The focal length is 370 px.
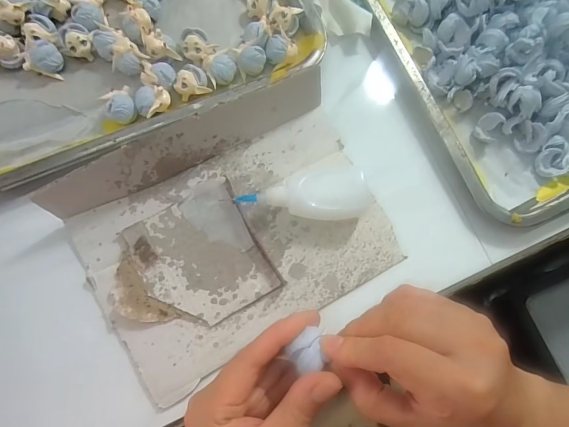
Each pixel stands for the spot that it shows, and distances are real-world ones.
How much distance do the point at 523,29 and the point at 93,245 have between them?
414 mm

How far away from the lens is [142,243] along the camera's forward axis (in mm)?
297

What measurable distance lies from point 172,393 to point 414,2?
399 millimetres

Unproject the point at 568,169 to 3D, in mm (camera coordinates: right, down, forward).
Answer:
(253, -39, 319)

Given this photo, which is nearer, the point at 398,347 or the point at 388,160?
the point at 398,347

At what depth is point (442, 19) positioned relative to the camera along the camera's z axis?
337mm

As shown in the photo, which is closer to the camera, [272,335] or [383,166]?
[272,335]

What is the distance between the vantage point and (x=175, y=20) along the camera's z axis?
13.76 inches

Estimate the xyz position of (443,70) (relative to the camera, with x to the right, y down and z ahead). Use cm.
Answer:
(14.5, -13.0, 33.3)

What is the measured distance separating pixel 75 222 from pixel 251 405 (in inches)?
7.85

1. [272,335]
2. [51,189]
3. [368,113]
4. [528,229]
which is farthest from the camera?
[368,113]

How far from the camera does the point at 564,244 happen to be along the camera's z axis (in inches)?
24.25

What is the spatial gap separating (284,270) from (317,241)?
3.7cm

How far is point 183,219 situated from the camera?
30.5 cm

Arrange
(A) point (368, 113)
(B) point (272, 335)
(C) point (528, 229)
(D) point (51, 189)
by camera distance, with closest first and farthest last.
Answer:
(B) point (272, 335) → (D) point (51, 189) → (C) point (528, 229) → (A) point (368, 113)

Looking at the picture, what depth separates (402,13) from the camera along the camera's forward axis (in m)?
0.353

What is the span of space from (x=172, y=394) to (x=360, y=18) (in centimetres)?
35.7

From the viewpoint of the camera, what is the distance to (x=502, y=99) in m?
0.325

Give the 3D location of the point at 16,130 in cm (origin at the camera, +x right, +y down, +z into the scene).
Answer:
(-22.5, -6.9, 31.9)

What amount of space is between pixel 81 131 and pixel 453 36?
1.117ft

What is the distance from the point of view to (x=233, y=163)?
1.049 feet

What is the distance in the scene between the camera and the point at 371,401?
0.194 metres

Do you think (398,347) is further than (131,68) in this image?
No
